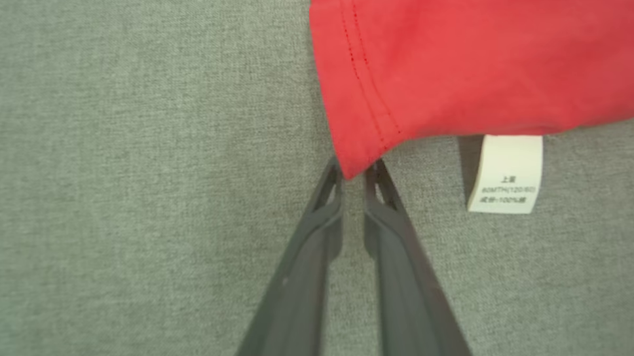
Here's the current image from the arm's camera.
The width of the white care label at (506,174) is two centimetres.
Comparing the red fabric at (522,21) with the white care label at (506,174), the nearer to the camera is the white care label.
